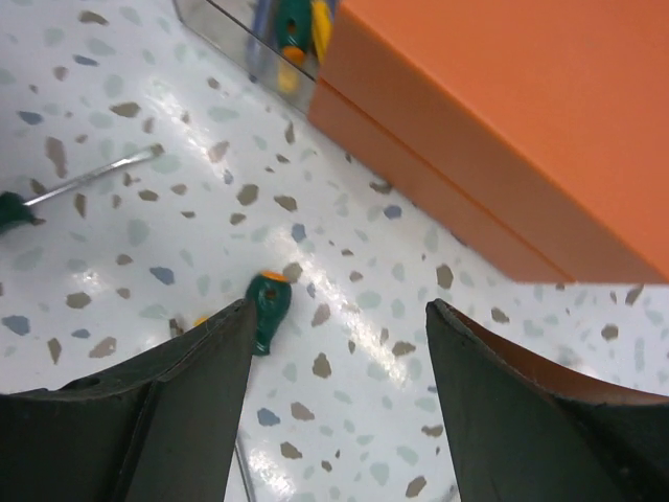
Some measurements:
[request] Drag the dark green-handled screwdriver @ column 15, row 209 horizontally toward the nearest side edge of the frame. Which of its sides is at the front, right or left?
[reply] left
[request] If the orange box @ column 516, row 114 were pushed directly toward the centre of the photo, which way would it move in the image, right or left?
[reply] left
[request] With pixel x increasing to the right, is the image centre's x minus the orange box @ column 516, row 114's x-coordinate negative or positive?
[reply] negative
